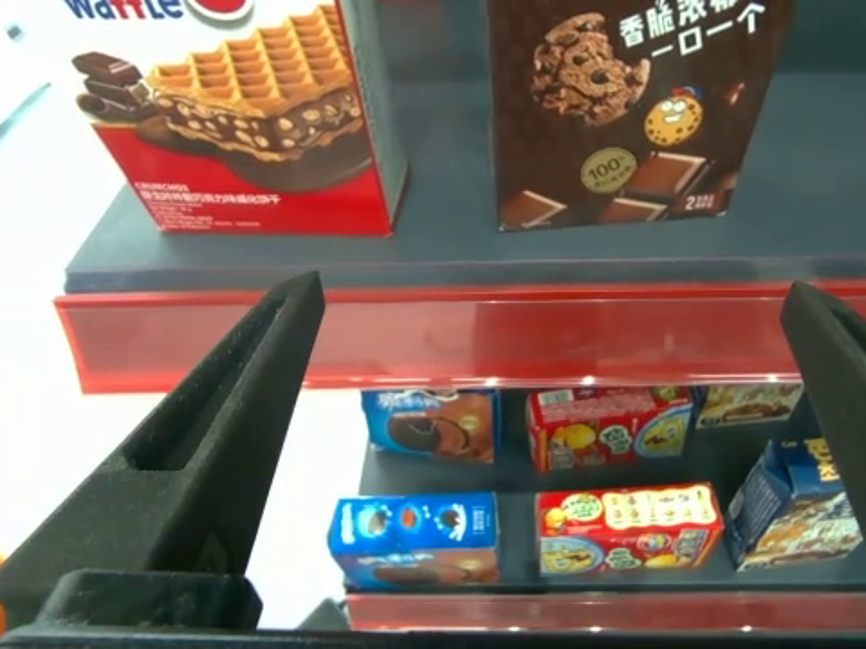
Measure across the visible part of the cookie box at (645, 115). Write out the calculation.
Physical size ≈ 8.1 cm
Endpoints: (495, 115), (758, 115)
Size in pixels = 758 − 495 = 263 px
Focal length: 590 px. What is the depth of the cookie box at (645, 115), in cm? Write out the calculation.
Distance = focal length × physical size / size in pixels = 590 × 8.1 / 263 = 18.2 cm
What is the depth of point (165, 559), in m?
0.07
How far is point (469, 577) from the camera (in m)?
0.47
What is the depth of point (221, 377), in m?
0.09
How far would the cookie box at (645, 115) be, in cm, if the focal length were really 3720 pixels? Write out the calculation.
Distance = focal length × physical size / size in pixels = 3720 × 8.1 / 263 = 114.6 cm
